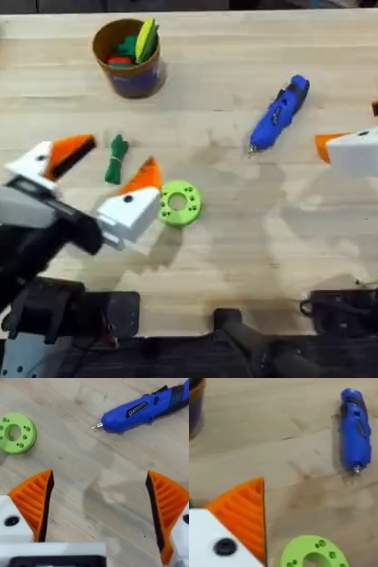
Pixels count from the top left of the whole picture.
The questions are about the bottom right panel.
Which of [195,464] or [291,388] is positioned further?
[291,388]

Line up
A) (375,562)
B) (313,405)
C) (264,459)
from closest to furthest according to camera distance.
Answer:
1. (375,562)
2. (264,459)
3. (313,405)

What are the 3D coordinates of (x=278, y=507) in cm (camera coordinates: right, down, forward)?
(-0.8, 5.1, 43.6)

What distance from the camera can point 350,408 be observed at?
0.575 m

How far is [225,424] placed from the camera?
517 millimetres

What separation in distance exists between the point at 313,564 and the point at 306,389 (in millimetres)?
391

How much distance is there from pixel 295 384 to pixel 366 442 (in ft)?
0.734

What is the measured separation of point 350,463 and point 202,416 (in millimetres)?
262

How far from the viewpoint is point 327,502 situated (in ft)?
1.525

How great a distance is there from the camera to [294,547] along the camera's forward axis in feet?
1.256

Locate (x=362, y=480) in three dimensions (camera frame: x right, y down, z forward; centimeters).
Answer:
(13.2, 1.3, 51.6)

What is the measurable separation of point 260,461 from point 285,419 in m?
0.122

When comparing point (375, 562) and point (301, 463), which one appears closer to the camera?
point (375, 562)

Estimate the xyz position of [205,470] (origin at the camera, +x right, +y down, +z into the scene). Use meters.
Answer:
(-0.116, -0.003, 0.444)

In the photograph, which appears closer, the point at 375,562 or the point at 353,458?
the point at 375,562

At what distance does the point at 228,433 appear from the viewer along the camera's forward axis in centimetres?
50.3

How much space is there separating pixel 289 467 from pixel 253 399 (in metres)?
0.171

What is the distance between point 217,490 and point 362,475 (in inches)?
9.79

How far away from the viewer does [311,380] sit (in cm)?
67.5

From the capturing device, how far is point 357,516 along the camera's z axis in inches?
18.32

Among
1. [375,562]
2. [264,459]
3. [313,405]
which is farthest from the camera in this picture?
[313,405]

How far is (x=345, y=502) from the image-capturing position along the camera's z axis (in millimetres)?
476

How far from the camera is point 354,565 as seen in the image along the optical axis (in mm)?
410
